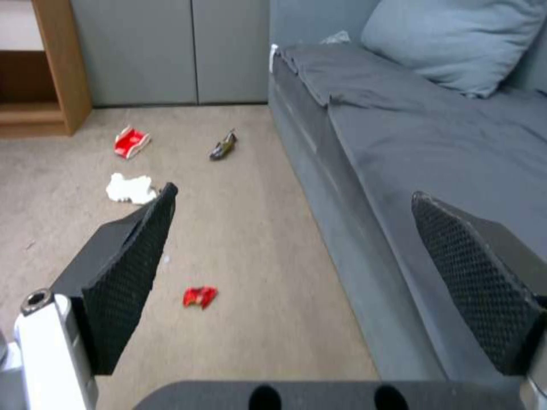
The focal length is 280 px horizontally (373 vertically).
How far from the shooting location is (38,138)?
45.60 inches

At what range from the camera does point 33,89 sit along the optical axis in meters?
1.24

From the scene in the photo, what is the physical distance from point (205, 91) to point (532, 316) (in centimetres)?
158.9

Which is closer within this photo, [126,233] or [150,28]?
[126,233]

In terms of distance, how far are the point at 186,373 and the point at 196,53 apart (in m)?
1.26

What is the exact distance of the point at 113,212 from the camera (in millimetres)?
845

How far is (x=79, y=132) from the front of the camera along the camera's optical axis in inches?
47.93

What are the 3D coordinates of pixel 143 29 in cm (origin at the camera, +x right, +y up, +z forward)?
(-63.9, 64.3, 134.6)

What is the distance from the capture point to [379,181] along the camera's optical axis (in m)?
0.45

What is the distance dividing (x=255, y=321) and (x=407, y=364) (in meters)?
0.30

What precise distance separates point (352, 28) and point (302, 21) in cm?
24.9

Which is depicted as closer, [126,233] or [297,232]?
[126,233]

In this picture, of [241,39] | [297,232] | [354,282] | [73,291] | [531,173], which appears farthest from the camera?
[241,39]

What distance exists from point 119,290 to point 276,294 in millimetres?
587

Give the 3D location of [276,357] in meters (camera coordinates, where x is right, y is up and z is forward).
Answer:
(0.003, -0.223, 0.547)

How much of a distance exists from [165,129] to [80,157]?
0.35m

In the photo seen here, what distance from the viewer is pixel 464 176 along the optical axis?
0.43 metres

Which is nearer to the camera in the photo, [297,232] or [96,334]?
[96,334]

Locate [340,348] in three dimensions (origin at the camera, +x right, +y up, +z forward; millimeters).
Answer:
(134, -219, 570)

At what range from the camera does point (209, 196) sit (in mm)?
926

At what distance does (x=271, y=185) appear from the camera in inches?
39.07

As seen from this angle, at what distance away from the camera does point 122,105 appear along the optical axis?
145.6 cm

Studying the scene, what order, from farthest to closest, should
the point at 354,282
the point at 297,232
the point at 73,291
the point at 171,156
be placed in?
the point at 171,156, the point at 297,232, the point at 354,282, the point at 73,291
